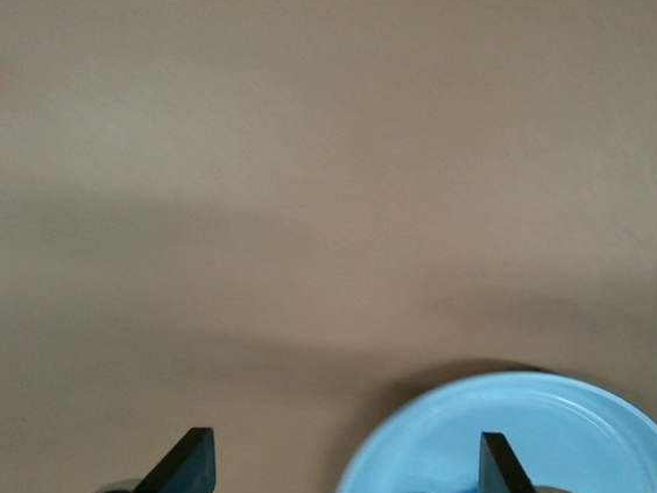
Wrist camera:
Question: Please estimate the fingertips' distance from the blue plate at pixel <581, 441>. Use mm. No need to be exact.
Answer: 154 mm

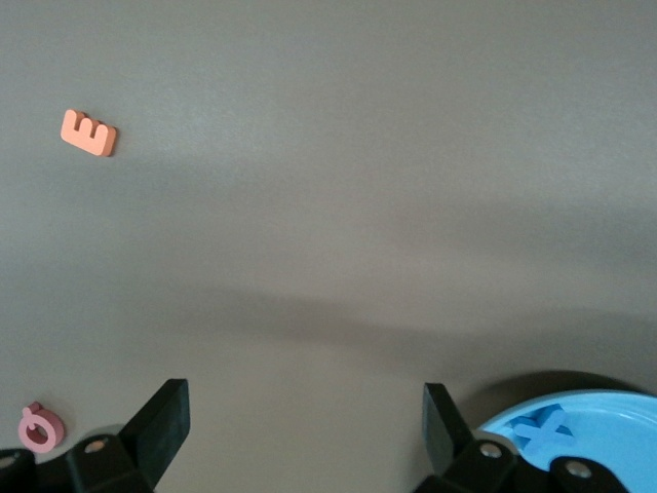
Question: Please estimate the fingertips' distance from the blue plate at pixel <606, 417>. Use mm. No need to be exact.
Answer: 194 mm

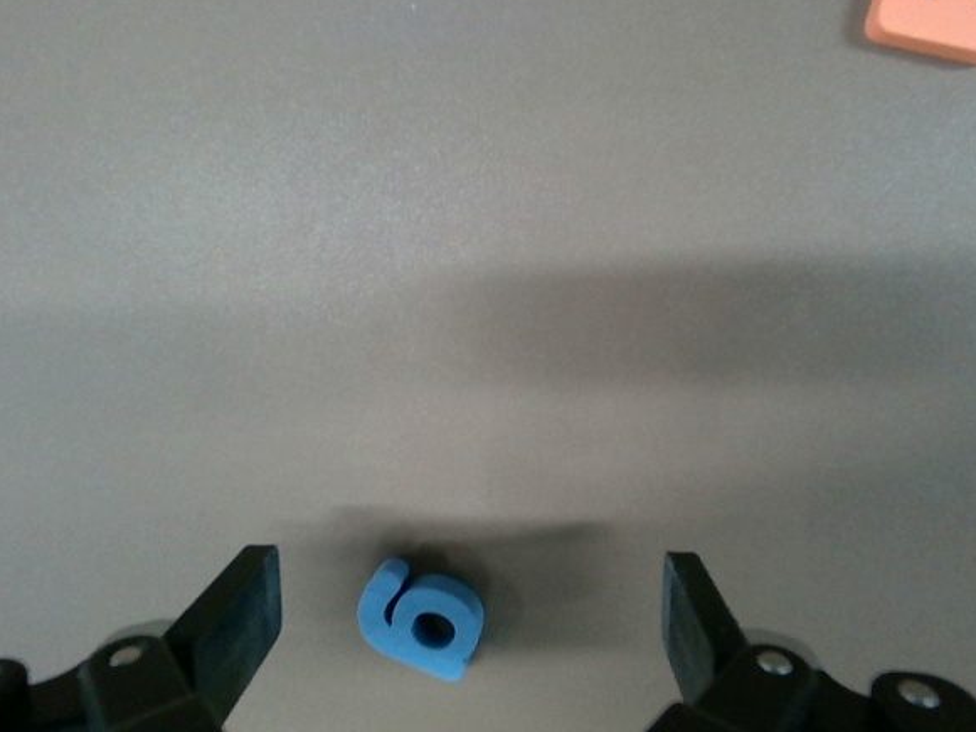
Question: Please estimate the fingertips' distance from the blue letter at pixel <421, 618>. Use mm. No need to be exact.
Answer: 24 mm

